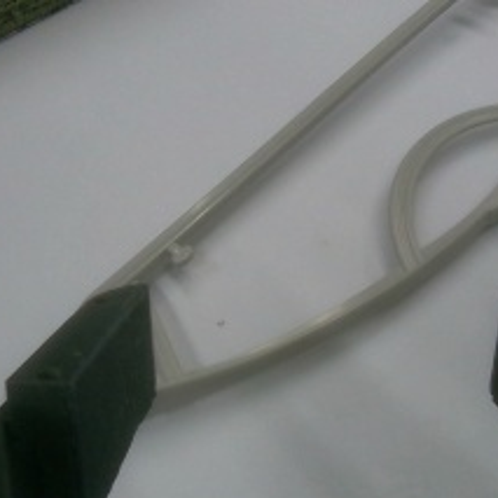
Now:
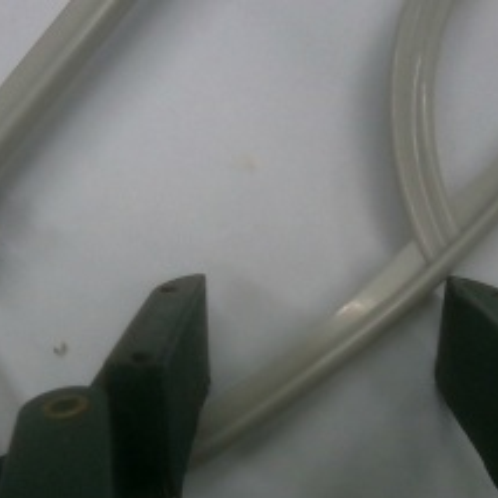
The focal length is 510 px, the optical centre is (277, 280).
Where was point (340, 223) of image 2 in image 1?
[366, 264]
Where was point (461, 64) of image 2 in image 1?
[431, 197]
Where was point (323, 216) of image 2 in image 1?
[358, 261]
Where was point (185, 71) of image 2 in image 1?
[290, 197]
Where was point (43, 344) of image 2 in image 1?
[205, 314]
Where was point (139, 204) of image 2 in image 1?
[262, 253]
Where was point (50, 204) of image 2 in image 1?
[216, 251]
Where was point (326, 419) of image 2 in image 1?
[356, 357]
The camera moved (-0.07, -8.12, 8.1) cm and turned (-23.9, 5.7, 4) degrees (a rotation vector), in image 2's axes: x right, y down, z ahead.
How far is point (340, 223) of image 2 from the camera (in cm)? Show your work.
Match in image 1: (366, 264)
Lens distortion: small
Corrected for the turn = (366, 264) rotated by (23.9, -5.7, -4) degrees = (311, 31)
Disparity in y = 31 − 223 = -192 px
Pixels from centre = 31 − 280 = -249 px
Depth = (focal length × move down − pixels from centre × move ahead) ÷ disparity = (510 × (-8.12) − (-249) × 8.1) ÷ (-192) = (-4141.2 − (-2016.9)) ÷ (-192) = -2124.3 ÷ (-192) = 11.1 cm
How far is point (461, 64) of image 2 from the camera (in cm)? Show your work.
Match in image 1: (431, 197)
Lens distortion: small
Corrected for the turn = (431, 197) rotated by (23.9, -5.7, -4) degrees = (384, -58)
Disparity in y = -58 − 64 = -122 px
Pixels from centre = -58 − 280 = -338 px
Depth = (focal length × move down − pixels from centre × move ahead) ÷ disparity = (510 × (-8.12) − (-338) × 8.1) ÷ (-122) = (-4141.2 − (-2737.8)) ÷ (-122) = -1403.4 ÷ (-122) = 11.5 cm
